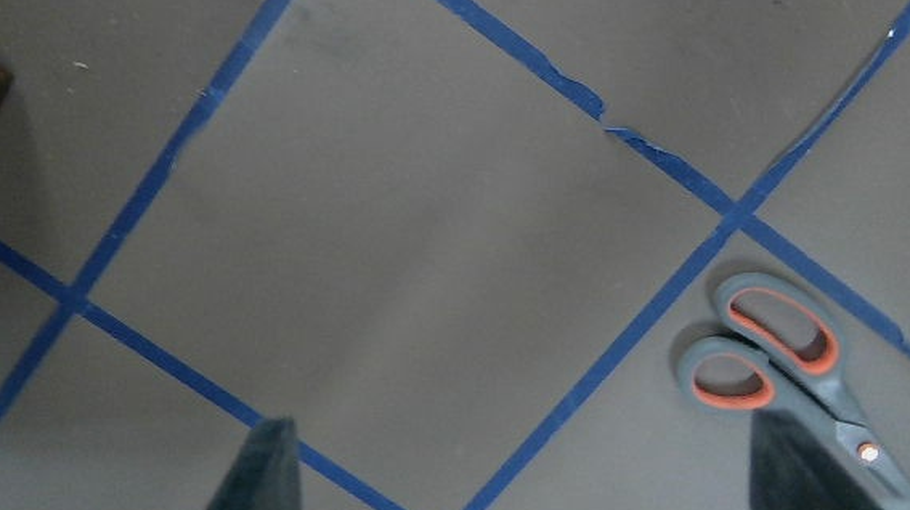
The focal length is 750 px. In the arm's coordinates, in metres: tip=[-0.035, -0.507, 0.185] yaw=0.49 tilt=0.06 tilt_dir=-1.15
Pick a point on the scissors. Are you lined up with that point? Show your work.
Scissors: pixel (798, 379)
Where the gripper would land: (492, 213)
Gap right in the picture ≈ 0.156 m
Gap up in the picture ≈ -0.092 m
Picture right, in the arm's axes = (cos(yaw), sin(yaw)) = (cos(0.49), sin(0.49)) = (0.882, 0.471)
Picture up, in the arm's axes = (-sin(yaw), cos(yaw)) = (-0.471, 0.882)
Move = gap right × picture right + gap up × picture up = 0.156 × (0.882, 0.471) + (-0.092) × (-0.471, 0.882) = (0.181, -0.008) m
Target = tip + move = (-0.035, -0.507) + (0.181, -0.008) = (0.146, -0.515) m
Length of the move = √(0.181² + (-0.008)²) = 0.181 m
Lined up (within 0.02 m)? 0.181 ≥ 0.02, so no
